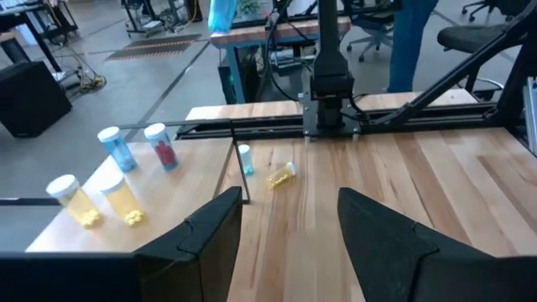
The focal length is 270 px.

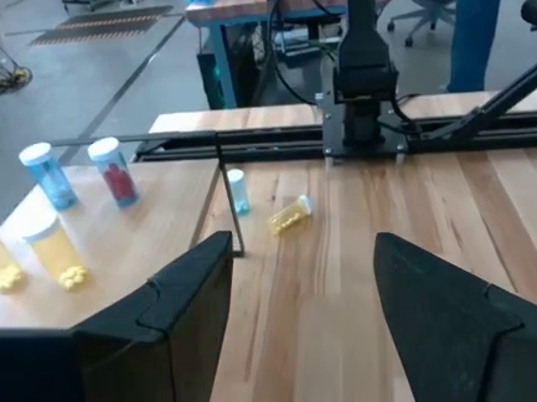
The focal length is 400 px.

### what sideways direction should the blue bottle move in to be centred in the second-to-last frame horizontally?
Right

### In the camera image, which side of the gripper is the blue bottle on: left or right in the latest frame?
Left

